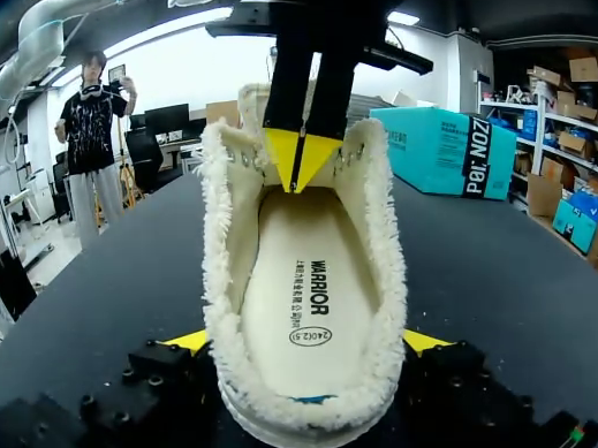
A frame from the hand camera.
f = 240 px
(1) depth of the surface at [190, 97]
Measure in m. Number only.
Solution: 2.535
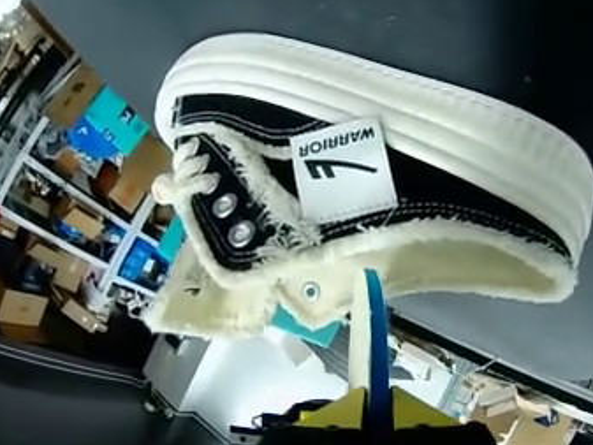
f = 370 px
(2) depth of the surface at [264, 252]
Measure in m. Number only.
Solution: 0.125
